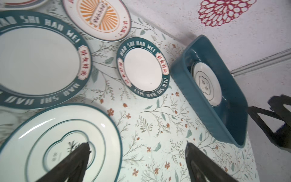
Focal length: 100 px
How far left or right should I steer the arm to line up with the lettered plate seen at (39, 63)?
18.7 centimetres to the left
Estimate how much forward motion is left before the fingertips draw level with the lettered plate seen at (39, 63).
Roughly 14.0 centimetres
